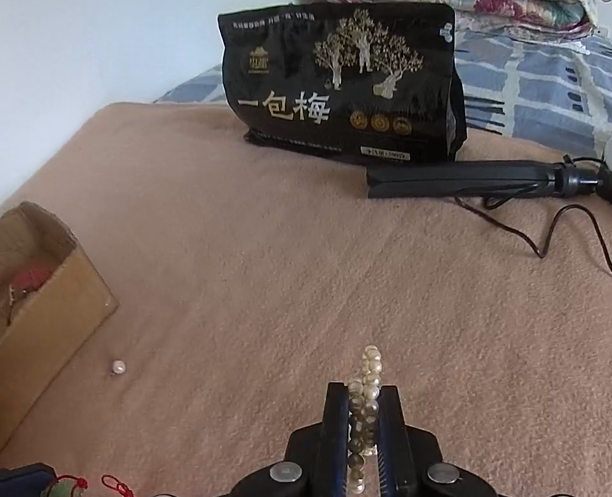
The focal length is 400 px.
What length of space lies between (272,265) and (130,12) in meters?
0.617

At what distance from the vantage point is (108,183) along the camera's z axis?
1.424ft

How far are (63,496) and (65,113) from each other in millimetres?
618

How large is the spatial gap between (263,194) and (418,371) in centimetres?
21.5

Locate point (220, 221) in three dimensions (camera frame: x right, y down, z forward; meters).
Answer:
(-0.073, -0.024, 0.340)

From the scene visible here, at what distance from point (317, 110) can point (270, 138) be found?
8.9 cm

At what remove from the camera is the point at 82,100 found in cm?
57.4

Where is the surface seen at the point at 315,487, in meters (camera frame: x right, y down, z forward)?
(0.001, 0.049, 0.072)

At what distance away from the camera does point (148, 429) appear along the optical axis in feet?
0.680

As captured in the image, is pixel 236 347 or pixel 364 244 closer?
pixel 236 347

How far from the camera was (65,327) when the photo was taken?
0.245m

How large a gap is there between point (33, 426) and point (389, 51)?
15.37 inches

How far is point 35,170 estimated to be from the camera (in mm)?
534

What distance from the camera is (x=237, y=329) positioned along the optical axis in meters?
0.252

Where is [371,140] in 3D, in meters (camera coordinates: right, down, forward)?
(0.056, -0.096, 0.343)

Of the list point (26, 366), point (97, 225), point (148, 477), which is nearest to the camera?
point (148, 477)

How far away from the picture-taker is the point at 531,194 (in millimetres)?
302

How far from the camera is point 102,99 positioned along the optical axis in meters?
0.608

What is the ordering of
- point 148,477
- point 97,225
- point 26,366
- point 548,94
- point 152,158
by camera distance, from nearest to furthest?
point 148,477, point 26,366, point 97,225, point 152,158, point 548,94

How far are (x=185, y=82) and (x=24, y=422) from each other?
0.674 m

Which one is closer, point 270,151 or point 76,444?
point 76,444

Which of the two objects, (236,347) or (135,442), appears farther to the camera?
(236,347)

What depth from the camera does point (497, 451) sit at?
0.166m
